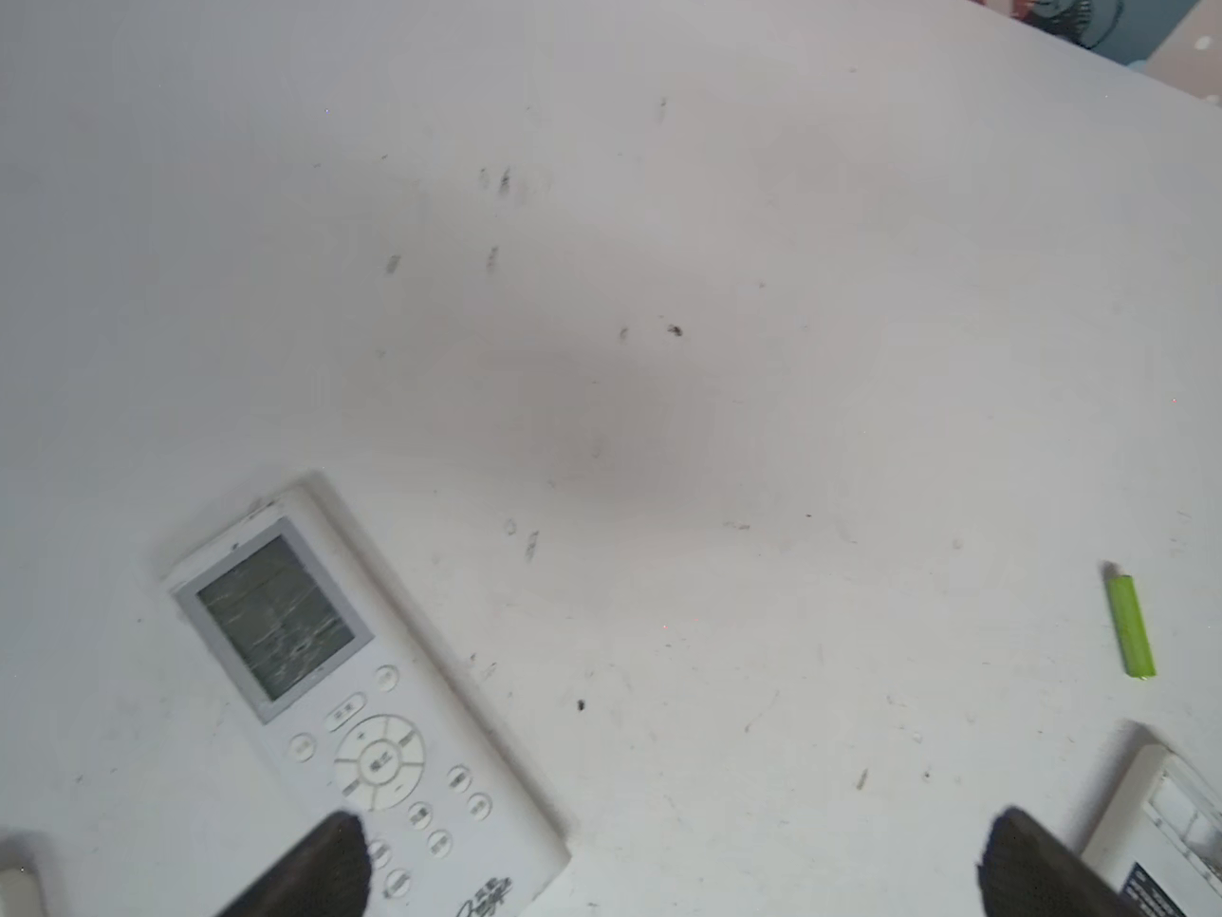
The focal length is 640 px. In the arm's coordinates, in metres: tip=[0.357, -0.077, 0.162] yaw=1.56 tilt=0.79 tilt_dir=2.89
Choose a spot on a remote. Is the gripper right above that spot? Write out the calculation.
Remote: pixel (362, 729)
Where the gripper would land: (568, 749)
Error right in the picture ≈ -0.069 m
Error up in the picture ≈ 0.009 m
Picture right, in the arm's axes = (cos(yaw), sin(yaw)) = (cos(1.56), sin(1.56)) = (0.011, 1.000)
Picture up, in the arm's axes = (-sin(yaw), cos(yaw)) = (-1.000, 0.011)
Move = error right × picture right + error up × picture up = -0.069 × (0.011, 1.000) + 0.009 × (-1.000, 0.011) = (-0.010, -0.069) m
New position = tip + move = (0.357, -0.077) + (-0.010, -0.069) = (0.347, -0.146) m
Distance to move = √((-0.010)² + (-0.069)²) = 0.070 m
Lined up (within 0.02 m)? 0.070 ≥ 0.02, so no
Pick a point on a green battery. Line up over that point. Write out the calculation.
Green battery: pixel (1127, 618)
Where the gripper would land: (568, 749)
Error right in the picture ≈ 0.253 m
Error up in the picture ≈ 0.047 m
Picture right, in the arm's axes = (cos(yaw), sin(yaw)) = (cos(1.56), sin(1.56)) = (0.011, 1.000)
Picture up, in the arm's axes = (-sin(yaw), cos(yaw)) = (-1.000, 0.011)
Move = error right × picture right + error up × picture up = 0.253 × (0.011, 1.000) + 0.047 × (-1.000, 0.011) = (-0.044, 0.254) m
New position = tip + move = (0.357, -0.077) + (-0.044, 0.254) = (0.313, 0.177) m
Distance to move = √((-0.044)² + 0.254²) = 0.258 m
Lined up to begin with (within 0.02 m)? 0.258 ≥ 0.02, so no
